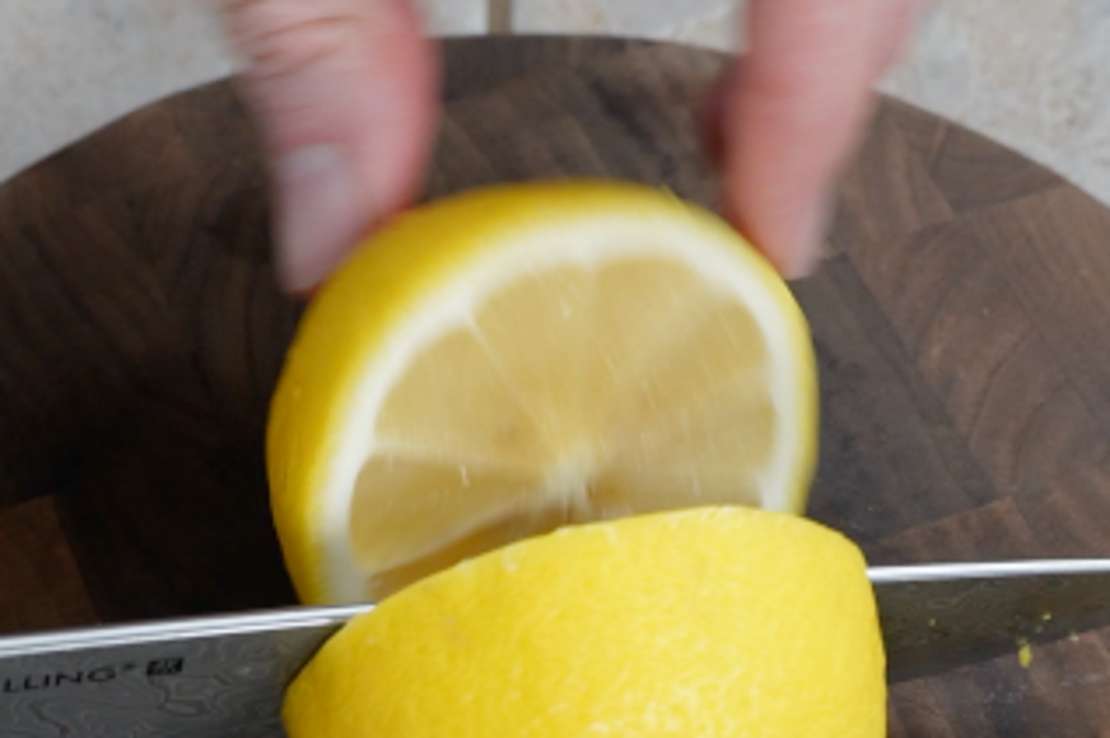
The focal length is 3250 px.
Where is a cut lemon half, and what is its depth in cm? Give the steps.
Location: (533, 379)
Endpoints: (267, 456), (800, 316)
Size in the image = √((800 − 267)² + (456 − 316)²) = 551 px
True size ≈ 6.6 cm
Depth = focal length × true size / size in the image = 3250 × 6.6 / 551 = 38.9 cm
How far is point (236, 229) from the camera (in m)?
0.448
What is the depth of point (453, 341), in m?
0.385
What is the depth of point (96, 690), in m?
0.375
